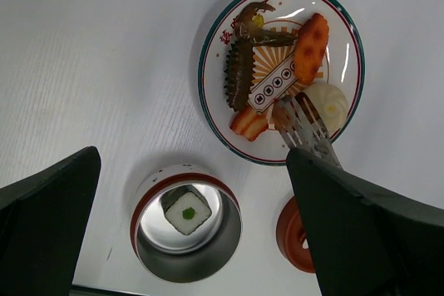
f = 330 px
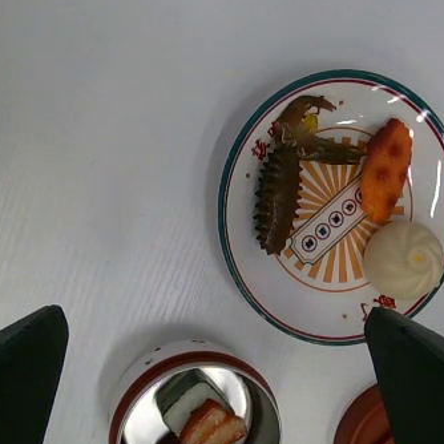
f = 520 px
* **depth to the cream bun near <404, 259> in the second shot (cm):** 37.0
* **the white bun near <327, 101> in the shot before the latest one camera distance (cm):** 34.7
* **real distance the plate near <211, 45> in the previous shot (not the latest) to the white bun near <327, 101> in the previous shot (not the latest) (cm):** 13.9
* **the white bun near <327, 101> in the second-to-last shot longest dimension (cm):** 5.5
